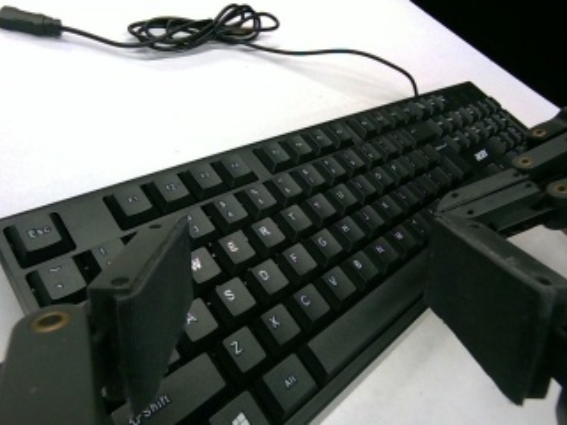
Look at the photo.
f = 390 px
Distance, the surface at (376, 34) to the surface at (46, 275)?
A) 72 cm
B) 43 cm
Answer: B
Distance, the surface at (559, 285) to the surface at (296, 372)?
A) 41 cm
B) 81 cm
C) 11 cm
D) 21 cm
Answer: C
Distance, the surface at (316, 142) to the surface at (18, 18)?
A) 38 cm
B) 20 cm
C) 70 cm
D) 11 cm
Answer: B
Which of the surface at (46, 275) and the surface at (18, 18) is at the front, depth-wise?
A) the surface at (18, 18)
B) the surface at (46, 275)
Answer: B
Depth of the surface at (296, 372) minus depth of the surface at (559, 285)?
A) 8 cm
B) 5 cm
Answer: A
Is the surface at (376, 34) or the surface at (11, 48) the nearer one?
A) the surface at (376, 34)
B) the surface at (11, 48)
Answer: B
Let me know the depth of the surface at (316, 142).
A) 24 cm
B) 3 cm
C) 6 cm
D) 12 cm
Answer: A
